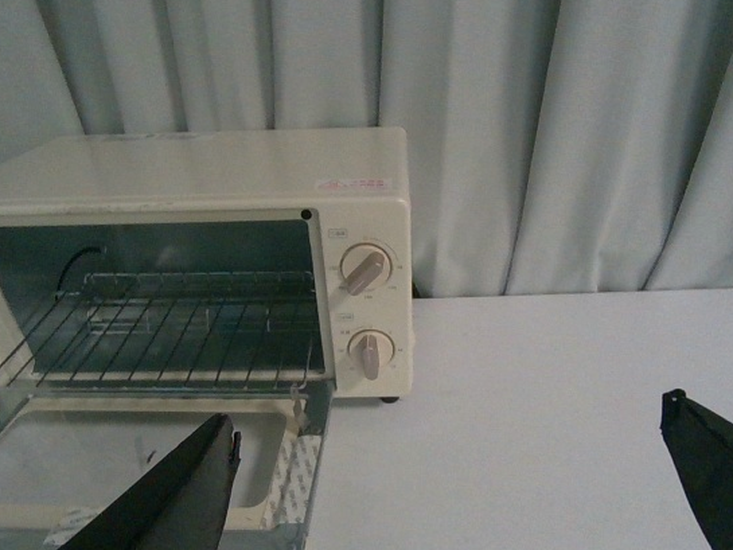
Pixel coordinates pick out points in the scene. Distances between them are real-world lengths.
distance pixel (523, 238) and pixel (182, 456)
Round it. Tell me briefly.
I get 0.55 metres.
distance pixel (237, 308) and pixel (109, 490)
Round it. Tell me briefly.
I get 0.20 metres.
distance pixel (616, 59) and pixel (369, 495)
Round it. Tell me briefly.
I get 0.43 metres.
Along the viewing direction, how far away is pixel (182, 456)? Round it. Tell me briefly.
0.08 metres.
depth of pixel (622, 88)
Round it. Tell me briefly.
Roughly 0.49 metres.
